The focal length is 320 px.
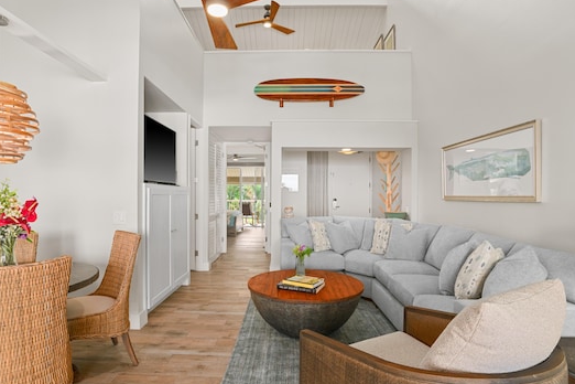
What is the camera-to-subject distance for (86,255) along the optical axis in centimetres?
298

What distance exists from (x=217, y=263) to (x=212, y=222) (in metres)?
0.80

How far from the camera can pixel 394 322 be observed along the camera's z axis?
2992mm

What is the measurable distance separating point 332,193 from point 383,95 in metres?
2.97

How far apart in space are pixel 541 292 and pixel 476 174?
2731 millimetres

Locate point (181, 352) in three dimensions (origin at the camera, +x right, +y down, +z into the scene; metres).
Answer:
(-0.88, 1.32, 2.54)

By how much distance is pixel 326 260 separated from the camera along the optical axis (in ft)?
13.5

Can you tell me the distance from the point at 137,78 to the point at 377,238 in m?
3.47

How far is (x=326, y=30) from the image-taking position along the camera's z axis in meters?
7.18

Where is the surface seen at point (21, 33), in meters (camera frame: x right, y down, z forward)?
(-1.94, -1.15, 2.28)

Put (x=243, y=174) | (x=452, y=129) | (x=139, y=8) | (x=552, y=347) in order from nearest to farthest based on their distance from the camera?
1. (x=552, y=347)
2. (x=139, y=8)
3. (x=452, y=129)
4. (x=243, y=174)

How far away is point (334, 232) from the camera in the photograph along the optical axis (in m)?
4.54

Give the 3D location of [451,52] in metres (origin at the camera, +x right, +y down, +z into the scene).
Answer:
(1.98, -1.69, 3.95)

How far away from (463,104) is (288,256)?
2.79 m

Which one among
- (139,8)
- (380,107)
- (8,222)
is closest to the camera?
(8,222)

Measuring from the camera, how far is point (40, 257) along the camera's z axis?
9.87 feet

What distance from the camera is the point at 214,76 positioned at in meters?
5.34

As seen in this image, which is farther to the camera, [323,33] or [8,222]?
[323,33]

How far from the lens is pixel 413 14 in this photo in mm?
5034

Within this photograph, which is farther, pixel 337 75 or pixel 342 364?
pixel 337 75

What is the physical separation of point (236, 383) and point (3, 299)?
147cm

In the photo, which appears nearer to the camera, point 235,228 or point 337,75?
point 337,75

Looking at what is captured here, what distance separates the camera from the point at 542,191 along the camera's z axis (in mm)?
2594
